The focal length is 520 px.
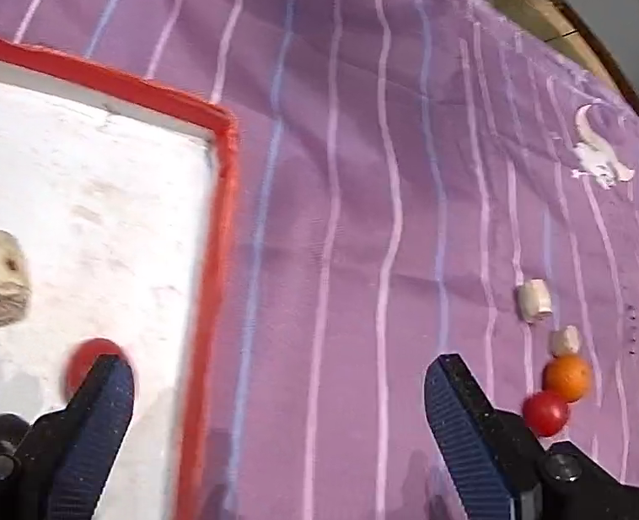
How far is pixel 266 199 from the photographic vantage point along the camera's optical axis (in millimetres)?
295

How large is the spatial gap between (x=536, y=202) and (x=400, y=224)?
0.17 m

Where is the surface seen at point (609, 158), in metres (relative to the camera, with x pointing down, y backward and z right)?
(-0.113, -0.534, 0.344)

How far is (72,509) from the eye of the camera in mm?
76

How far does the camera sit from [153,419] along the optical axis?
22.3 centimetres

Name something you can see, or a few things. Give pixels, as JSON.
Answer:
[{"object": "red fruit", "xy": [87, 359]}]

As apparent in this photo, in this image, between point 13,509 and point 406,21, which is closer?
point 13,509

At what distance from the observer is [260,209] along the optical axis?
0.956ft

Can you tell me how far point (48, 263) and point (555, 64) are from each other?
0.62m

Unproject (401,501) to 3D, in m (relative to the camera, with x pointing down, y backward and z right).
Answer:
(0.134, -0.265, 0.047)

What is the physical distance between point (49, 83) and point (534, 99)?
1.574ft

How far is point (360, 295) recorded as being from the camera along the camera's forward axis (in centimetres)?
30.3

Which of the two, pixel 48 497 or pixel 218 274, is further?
pixel 218 274

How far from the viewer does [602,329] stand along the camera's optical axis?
406 mm

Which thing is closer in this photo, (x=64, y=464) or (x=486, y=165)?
(x=64, y=464)

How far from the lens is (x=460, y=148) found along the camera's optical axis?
401 millimetres

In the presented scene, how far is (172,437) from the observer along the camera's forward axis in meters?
0.22

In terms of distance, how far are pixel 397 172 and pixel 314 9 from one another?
0.16 m
